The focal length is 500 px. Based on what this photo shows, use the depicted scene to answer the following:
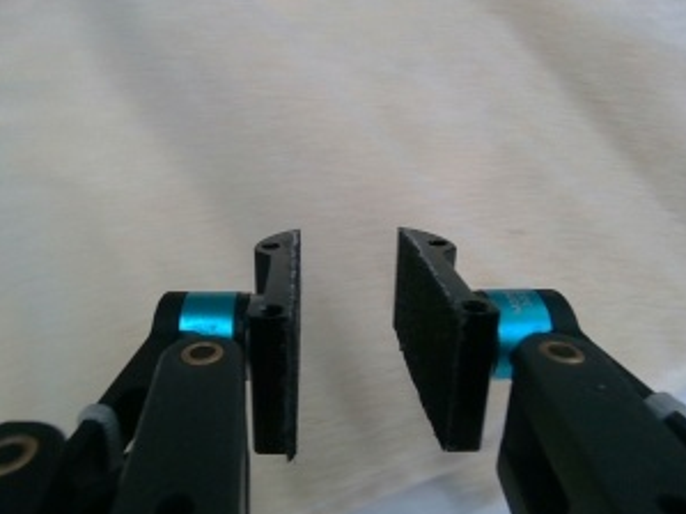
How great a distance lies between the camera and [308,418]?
5.76 inches

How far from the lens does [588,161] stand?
0.22 metres

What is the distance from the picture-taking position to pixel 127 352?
0.15 metres

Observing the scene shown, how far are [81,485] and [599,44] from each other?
292 mm

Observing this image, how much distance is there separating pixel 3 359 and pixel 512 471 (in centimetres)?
14.4

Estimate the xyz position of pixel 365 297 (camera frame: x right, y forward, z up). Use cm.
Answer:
(0.7, 17.0, -1.3)

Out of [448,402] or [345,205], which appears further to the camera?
[345,205]

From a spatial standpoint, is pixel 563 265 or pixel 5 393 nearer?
pixel 5 393

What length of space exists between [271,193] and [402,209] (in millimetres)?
49

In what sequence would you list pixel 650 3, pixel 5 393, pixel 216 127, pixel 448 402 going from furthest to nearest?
pixel 650 3 → pixel 216 127 → pixel 5 393 → pixel 448 402

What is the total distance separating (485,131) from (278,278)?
16.1cm

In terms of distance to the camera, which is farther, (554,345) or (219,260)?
(219,260)

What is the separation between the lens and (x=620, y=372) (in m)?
0.07

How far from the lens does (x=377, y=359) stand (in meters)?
0.16

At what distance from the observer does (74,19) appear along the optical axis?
0.22 metres

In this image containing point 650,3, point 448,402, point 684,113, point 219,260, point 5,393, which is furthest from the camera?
point 650,3

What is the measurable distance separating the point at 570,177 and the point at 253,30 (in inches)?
6.11

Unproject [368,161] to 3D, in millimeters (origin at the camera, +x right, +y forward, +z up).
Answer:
(10, 199, 38)

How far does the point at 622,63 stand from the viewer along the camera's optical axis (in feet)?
0.84

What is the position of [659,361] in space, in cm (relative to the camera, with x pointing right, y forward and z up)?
(10.4, 17.4, -3.5)

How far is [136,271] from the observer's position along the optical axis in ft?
0.53

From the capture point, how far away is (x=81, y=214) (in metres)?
0.17

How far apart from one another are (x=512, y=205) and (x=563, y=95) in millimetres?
75
